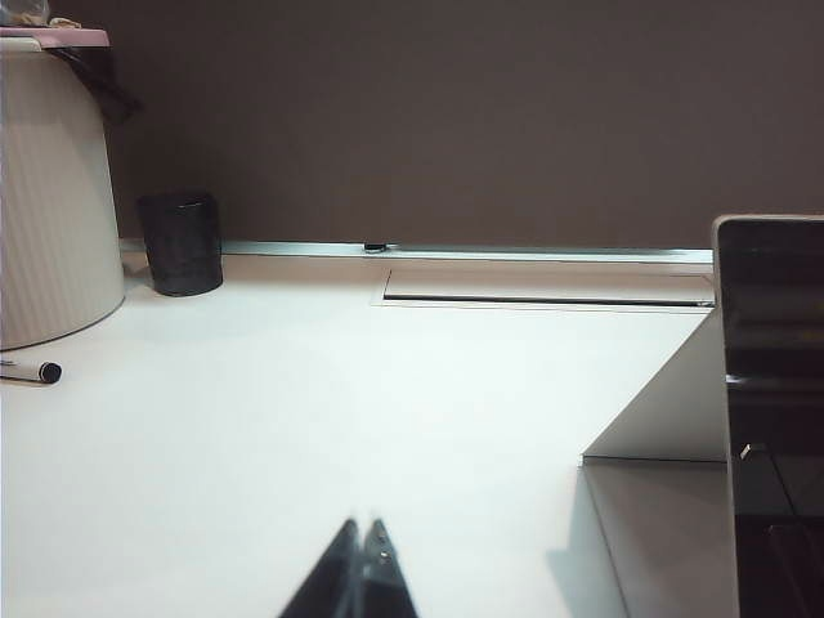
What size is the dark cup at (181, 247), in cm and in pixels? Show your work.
True size ≈ 11.1 cm
Edges: (175, 192), (187, 295)
Size in the image = √((187 - 175)² + (295 - 192)²) = 104 px
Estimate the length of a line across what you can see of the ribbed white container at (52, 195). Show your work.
True size ≈ 26.7 cm
Edges: (62, 30), (62, 336)
Size in the image = 336 - 30 = 306 px
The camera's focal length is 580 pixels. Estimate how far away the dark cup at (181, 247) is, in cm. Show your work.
Distance from the camera = focal length × true size / size in the image = 580 × 11.1 / 104 = 61.9 cm
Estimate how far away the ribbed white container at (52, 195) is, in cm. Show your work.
Distance from the camera = focal length × true size / size in the image = 580 × 26.7 / 306 = 50.6 cm
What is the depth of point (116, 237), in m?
0.605
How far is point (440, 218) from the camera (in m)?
0.724
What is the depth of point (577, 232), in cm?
72.2
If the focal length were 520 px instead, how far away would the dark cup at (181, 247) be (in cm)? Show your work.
Distance from the camera = focal length × true size / size in the image = 520 × 11.1 / 104 = 55.5 cm
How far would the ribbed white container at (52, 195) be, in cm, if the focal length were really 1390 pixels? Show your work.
Distance from the camera = focal length × true size / size in the image = 1390 × 26.7 / 306 = 121.3 cm
